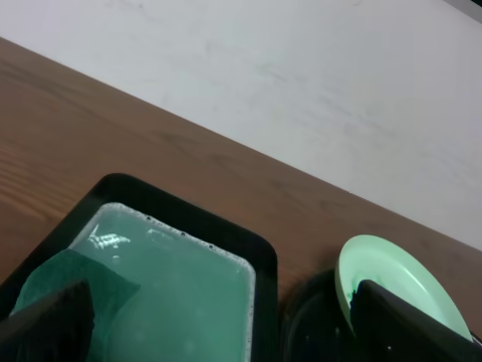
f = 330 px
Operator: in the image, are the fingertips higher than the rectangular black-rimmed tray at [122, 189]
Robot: No.
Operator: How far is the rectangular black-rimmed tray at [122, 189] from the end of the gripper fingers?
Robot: The rectangular black-rimmed tray at [122, 189] is 244 mm away.
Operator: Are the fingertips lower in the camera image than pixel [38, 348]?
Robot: No.
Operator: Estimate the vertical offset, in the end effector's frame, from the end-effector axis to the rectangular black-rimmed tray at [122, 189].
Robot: In the gripper frame, the vertical correction needed to align with the rectangular black-rimmed tray at [122, 189] is 75 mm down.
